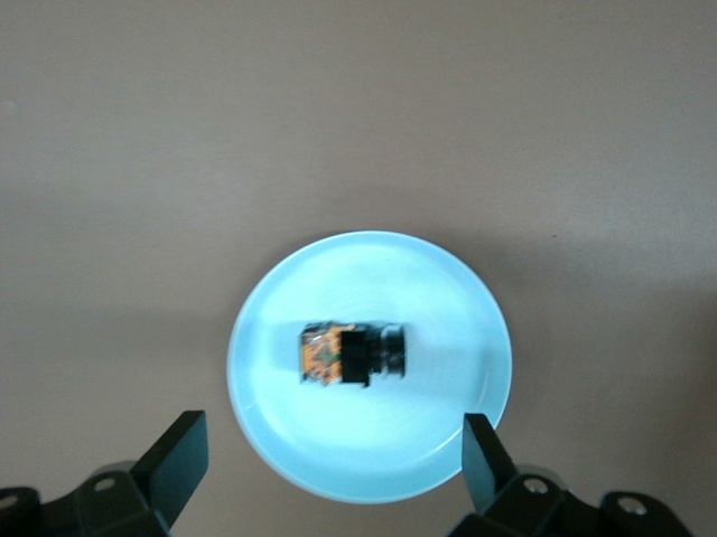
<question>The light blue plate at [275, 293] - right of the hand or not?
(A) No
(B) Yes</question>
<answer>(A) No</answer>
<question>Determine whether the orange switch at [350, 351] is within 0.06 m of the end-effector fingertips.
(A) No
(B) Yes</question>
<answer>(A) No</answer>
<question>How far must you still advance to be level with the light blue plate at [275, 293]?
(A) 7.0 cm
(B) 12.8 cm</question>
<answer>(B) 12.8 cm</answer>
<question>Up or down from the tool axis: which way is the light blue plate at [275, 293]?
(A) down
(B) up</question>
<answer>(B) up</answer>
